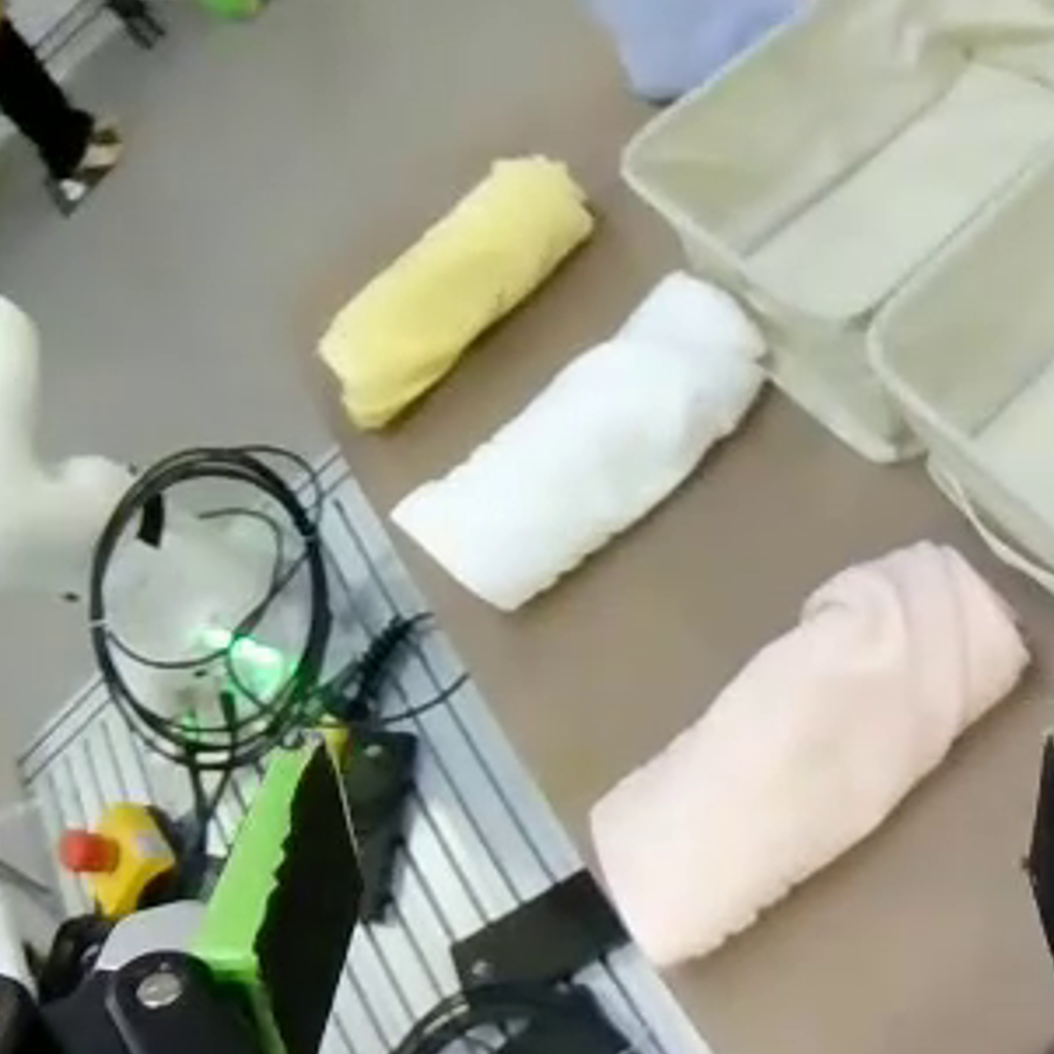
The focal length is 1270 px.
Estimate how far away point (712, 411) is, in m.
0.750
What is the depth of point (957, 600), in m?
0.593
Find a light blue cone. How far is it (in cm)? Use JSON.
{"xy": [677, 1], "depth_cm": 90.8}
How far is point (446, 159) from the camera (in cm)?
107.6
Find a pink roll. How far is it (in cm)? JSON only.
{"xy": [849, 709], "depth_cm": 57.4}
